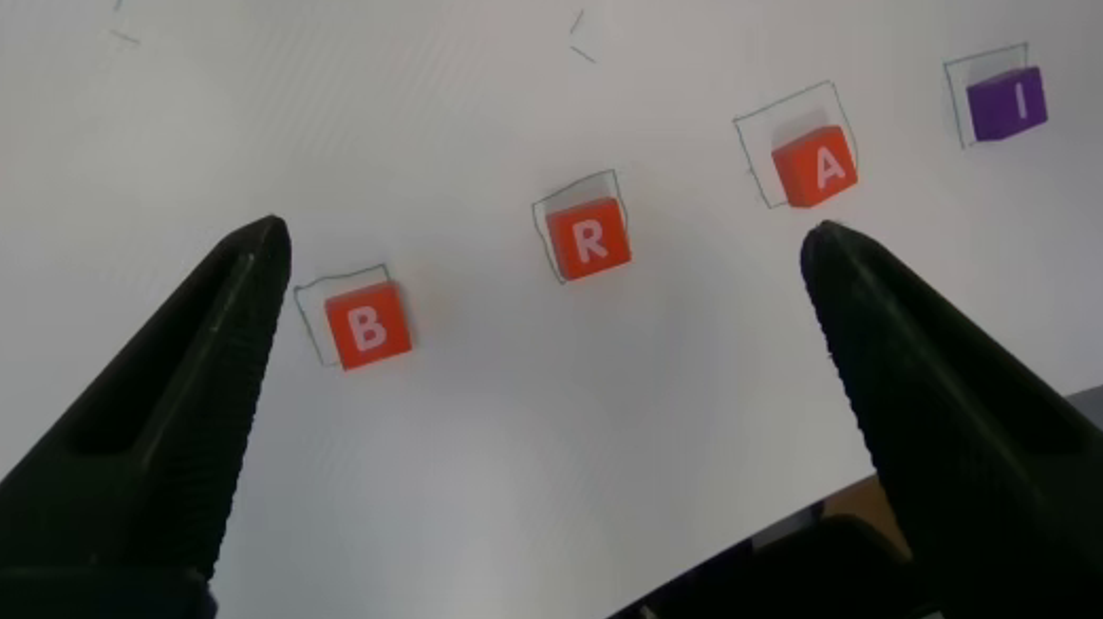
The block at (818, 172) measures 3cm across.
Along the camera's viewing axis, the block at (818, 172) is 32cm out.
